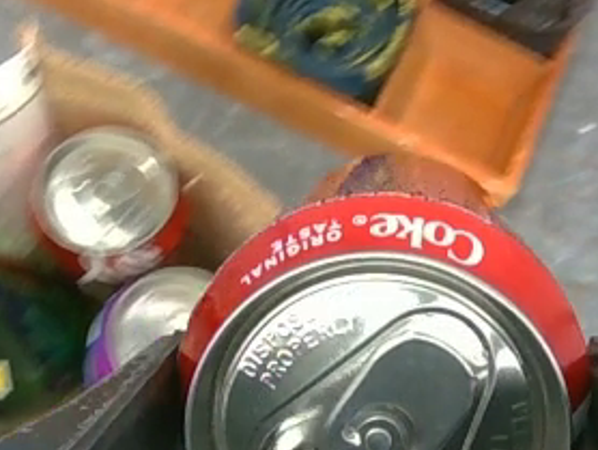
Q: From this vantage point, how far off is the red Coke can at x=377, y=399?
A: The range from the camera to the red Coke can at x=377, y=399 is 114 mm.
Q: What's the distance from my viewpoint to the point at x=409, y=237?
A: Looking through the camera, the point at x=409, y=237 is about 116 mm away.
